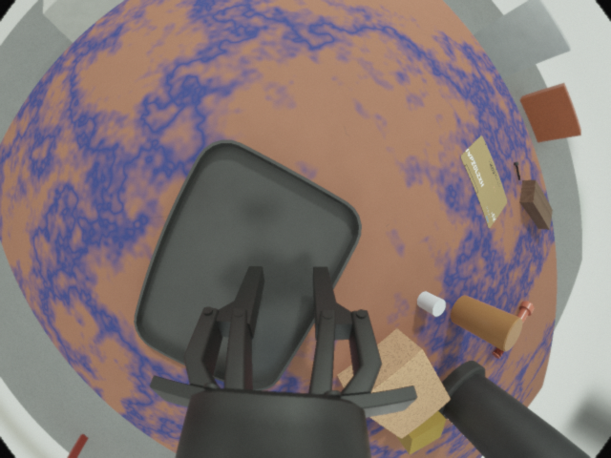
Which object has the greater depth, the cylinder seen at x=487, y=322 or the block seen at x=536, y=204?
The block is further.

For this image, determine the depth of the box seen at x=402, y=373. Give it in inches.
I'd say 5 in.

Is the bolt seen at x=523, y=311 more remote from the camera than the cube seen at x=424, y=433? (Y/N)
Y.

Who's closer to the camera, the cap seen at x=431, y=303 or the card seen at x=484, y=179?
It looks like the cap is nearer.

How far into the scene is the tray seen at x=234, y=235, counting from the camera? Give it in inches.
I'd say 6 in.

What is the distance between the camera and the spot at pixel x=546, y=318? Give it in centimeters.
It's roughly 27 cm from the lens.

